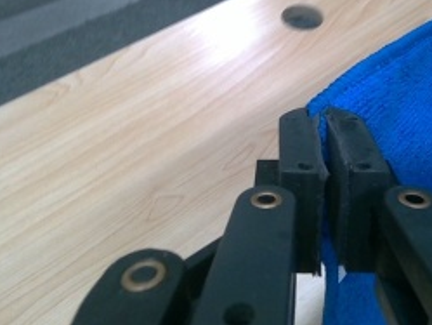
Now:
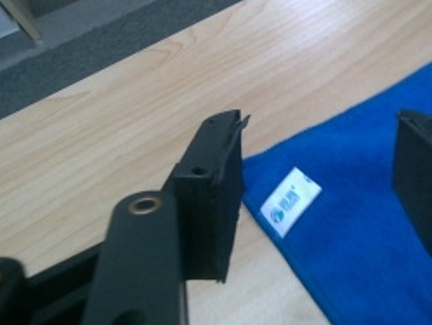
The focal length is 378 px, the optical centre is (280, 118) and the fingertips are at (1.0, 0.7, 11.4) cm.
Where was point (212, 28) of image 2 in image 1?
[98, 71]
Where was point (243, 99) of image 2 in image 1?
[122, 132]
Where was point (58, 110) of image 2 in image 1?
out of view
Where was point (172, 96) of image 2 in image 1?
[58, 132]
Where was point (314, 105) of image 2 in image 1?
[181, 134]
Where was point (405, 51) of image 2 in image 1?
[256, 88]
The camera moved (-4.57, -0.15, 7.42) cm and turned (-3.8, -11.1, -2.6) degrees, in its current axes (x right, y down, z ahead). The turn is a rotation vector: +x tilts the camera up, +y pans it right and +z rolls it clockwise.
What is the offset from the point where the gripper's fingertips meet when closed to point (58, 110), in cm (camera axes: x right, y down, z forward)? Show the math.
Same point in image 1: out of view, so can't triangulate
Depth ~ 28.8 cm
Right of the camera ~ -17.1 cm
Down from the camera ~ -0.6 cm
From the fingertips = (right, down, depth) - fingertips = (-17.1, -0.6, 28.8) - (1.0, 0.7, 11.4) = (-18.1, -1.3, 17.4) cm
Between the fingers? no
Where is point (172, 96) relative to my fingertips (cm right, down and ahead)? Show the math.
Same point in image 1: (58, 132)
Lens distortion: small, but the point shifts too little to triangulate reliably
Depth ~ 28.5 cm
Right of the camera = (x - centre x) * depth / focal length = (172 - 280) * 28.5 / 378 = -8.1 cm
Down from the camera = (y - centre y) * depth / focal length = (96 - 118) * 28.5 / 378 = -1.7 cm
From the fingertips = (right, down, depth) - fingertips = (-8.1, -1.7, 28.5) - (1.0, 0.7, 11.4) = (-9.1, -2.4, 17.1) cm
Between the fingers? no
